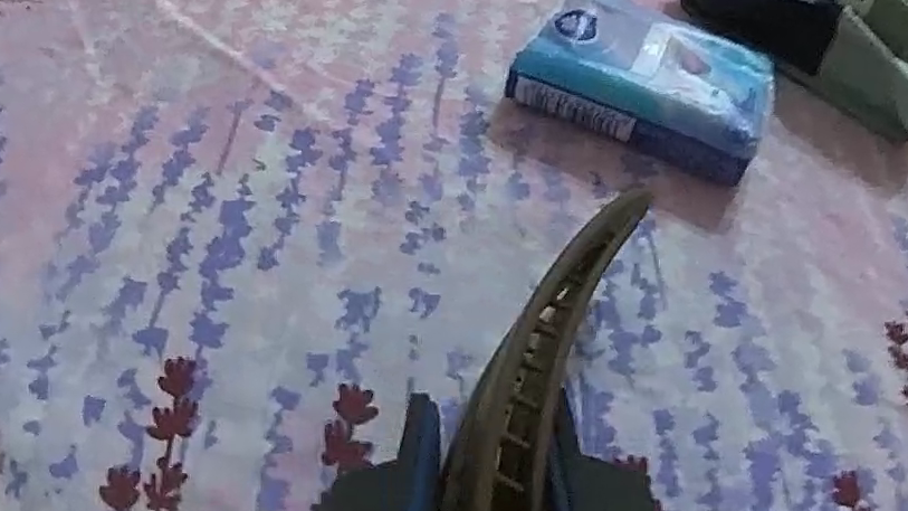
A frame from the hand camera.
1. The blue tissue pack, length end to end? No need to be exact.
72 millimetres
